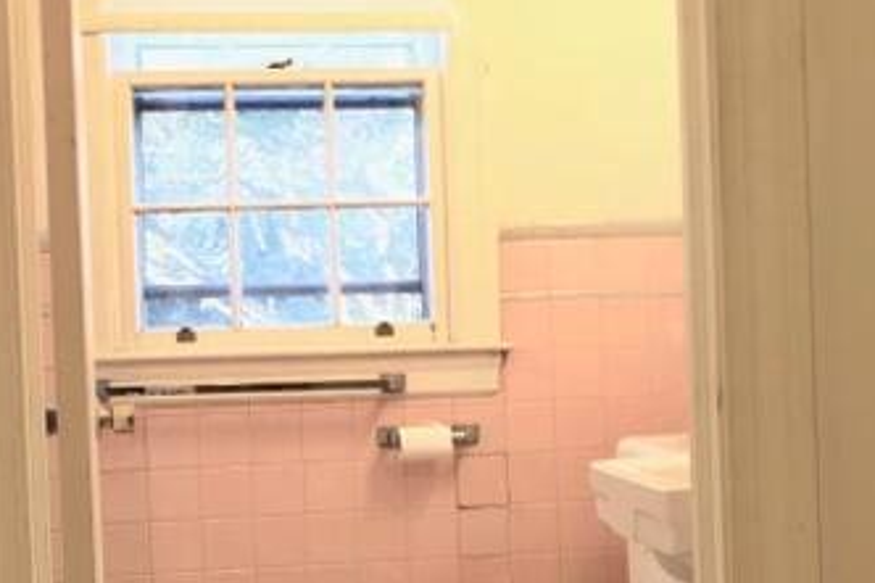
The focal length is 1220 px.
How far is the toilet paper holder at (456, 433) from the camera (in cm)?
281.1
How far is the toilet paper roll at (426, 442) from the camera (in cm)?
271.9
